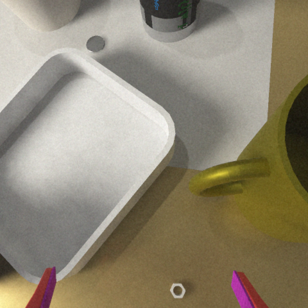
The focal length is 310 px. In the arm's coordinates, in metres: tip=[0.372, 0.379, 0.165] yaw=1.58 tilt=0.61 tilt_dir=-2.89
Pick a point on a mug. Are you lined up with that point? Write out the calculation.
Mug: at (280, 187)
Going straight down, the gripper lands at: (157, 256)
Offset right in the image: about 0.061 m
Offset up in the image: about 0.038 m
Image right, in the arm's axes = (cos(yaw), sin(yaw)) = (cos(1.58), sin(1.58)) = (-0.009, 1.000)
Image up, in the arm's axes = (-sin(yaw), cos(yaw)) = (-1.000, -0.009)
Move = offset right * image right + offset up * image up = 0.061 * (-0.009, 1.000) + 0.038 * (-1.000, -0.009) = (-0.039, 0.061) m
Goal = tip + move = (0.372, 0.379) + (-0.039, 0.061) = (0.333, 0.440) m
Distance to move = sqrt((-0.039)^2 + 0.061^2) = 0.072 m
Lined up (within 0.02 m)? 0.072 >= 0.02, so no
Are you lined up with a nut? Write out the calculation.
Nut: at (174, 294)
Going straight down, the gripper lands at: (157, 256)
Offset right in the image: about 0.012 m
Offset up in the image: about -0.025 m
Image right, in the arm's axes = (cos(yaw), sin(yaw)) = (cos(1.58), sin(1.58)) = (-0.009, 1.000)
Image up, in the arm's axes = (-sin(yaw), cos(yaw)) = (-1.000, -0.009)
Move = offset right * image right + offset up * image up = 0.012 * (-0.009, 1.000) + (-0.025) * (-1.000, -0.009) = (0.025, 0.012) m
Goal = tip + move = (0.372, 0.379) + (0.025, 0.012) = (0.397, 0.391) m
Distance to move = sqrt(0.025^2 + 0.012^2) = 0.028 m
Lined up (within 0.02 m)? 0.028 >= 0.02, so no
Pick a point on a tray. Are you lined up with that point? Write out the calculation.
Tray: at (60, 164)
Going straight down, the gripper lands at: (157, 256)
Offset right in the image: about -0.082 m
Offset up in the image: about 0.075 m
Image right, in the arm's axes = (cos(yaw), sin(yaw)) = (cos(1.58), sin(1.58)) = (-0.009, 1.000)
Image up, in the arm's axes = (-sin(yaw), cos(yaw)) = (-1.000, -0.009)
Move = offset right * image right + offset up * image up = -0.082 * (-0.009, 1.000) + 0.075 * (-1.000, -0.009) = (-0.074, -0.083) m
Goal = tip + move = (0.372, 0.379) + (-0.074, -0.083) = (0.298, 0.296) m
Distance to move = sqrt((-0.074)^2 + (-0.083)^2) = 0.111 m
Lined up (within 0.02 m)? 0.111 >= 0.02, so no
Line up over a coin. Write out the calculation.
Coin: at (95, 44)
Going straight down, the gripper lands at: (157, 256)
Offset right in the image: about -0.055 m
Offset up in the image: about 0.192 m
Image right, in the arm's axes = (cos(yaw), sin(yaw)) = (cos(1.58), sin(1.58)) = (-0.009, 1.000)
Image up, in the arm's axes = (-sin(yaw), cos(yaw)) = (-1.000, -0.009)
Move = offset right * image right + offset up * image up = -0.055 * (-0.009, 1.000) + 0.192 * (-1.000, -0.009) = (-0.192, -0.057) m
Goal = tip + move = (0.372, 0.379) + (-0.192, -0.057) = (0.180, 0.322) m
Distance to move = sqrt((-0.192)^2 + (-0.057)^2) = 0.200 m
Lined up before the move (within 0.02 m)? 0.200 >= 0.02, so no
